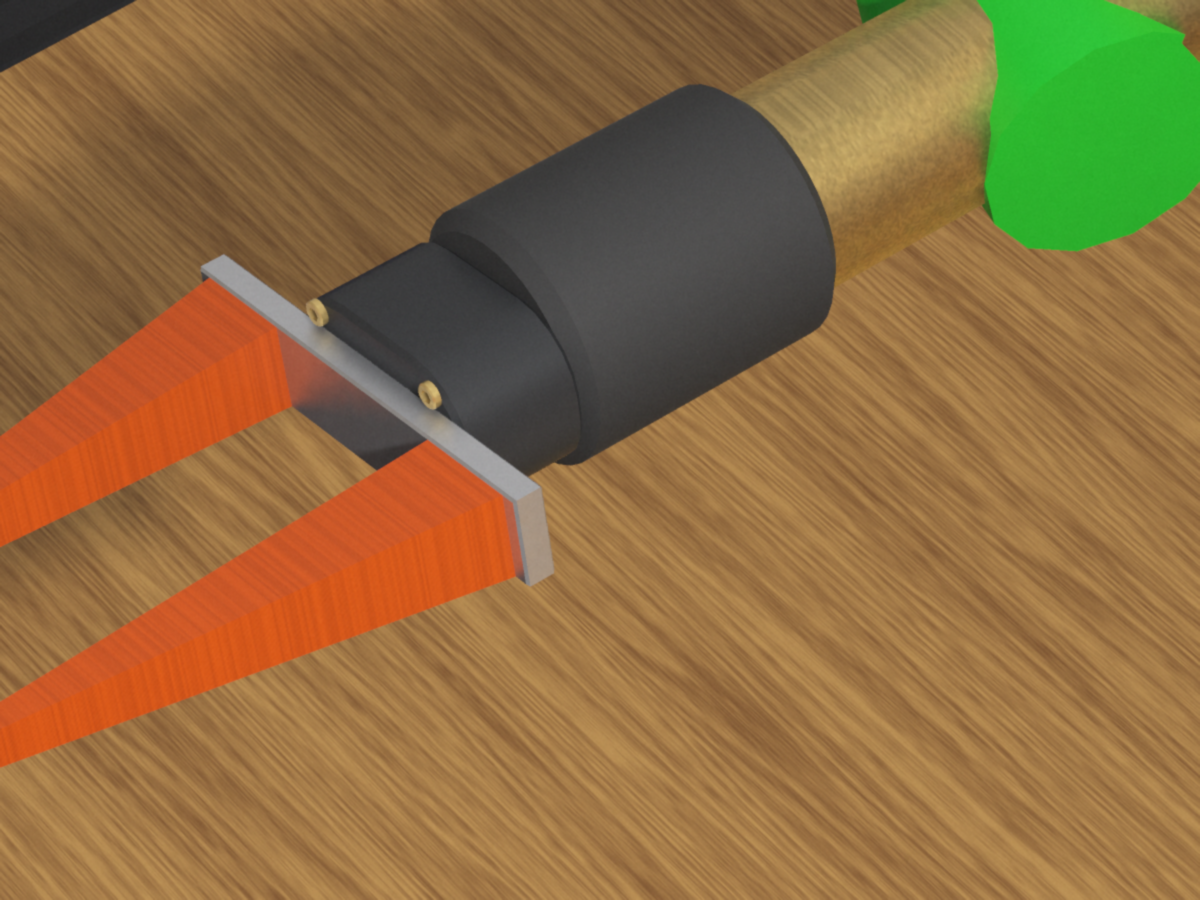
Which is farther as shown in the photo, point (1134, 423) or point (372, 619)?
point (1134, 423)

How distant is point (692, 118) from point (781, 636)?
389mm

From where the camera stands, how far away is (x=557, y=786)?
1.170 metres

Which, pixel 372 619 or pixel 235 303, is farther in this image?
pixel 235 303

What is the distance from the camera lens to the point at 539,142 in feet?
4.345

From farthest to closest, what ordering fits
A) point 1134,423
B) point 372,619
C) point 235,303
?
point 1134,423 → point 235,303 → point 372,619

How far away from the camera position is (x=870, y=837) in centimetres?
115.7

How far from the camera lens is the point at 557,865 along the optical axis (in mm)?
1154

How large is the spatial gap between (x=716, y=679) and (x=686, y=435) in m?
0.084

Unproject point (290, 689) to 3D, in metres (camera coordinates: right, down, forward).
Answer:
(-0.079, 0.061, 1.193)

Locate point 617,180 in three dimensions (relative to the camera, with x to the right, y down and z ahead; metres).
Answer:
(0.003, -0.047, 0.817)

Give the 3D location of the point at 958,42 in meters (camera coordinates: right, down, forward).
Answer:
(0.065, -0.074, 0.850)

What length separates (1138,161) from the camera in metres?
0.867

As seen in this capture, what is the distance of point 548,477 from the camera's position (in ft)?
4.067

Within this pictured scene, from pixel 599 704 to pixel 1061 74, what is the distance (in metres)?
0.380

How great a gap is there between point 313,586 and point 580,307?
0.074 metres

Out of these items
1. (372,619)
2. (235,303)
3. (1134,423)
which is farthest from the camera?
(1134,423)

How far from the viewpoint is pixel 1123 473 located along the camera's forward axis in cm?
123.6

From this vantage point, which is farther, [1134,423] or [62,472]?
[1134,423]

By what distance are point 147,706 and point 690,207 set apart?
134 millimetres

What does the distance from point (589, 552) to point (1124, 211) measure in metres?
0.367

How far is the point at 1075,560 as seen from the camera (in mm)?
1216

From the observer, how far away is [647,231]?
2.663ft
